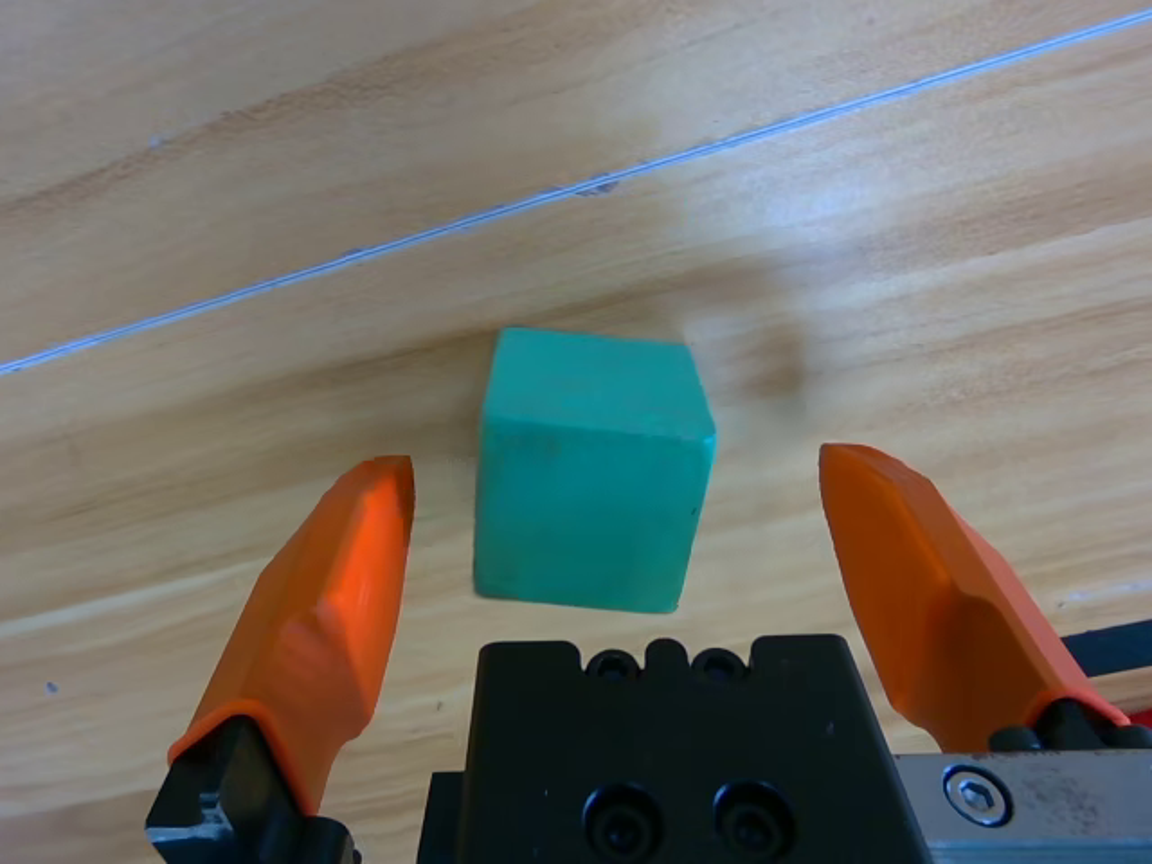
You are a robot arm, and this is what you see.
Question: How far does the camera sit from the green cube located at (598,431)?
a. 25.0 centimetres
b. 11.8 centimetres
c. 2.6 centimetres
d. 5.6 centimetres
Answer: b

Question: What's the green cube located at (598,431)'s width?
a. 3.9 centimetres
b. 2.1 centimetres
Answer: a

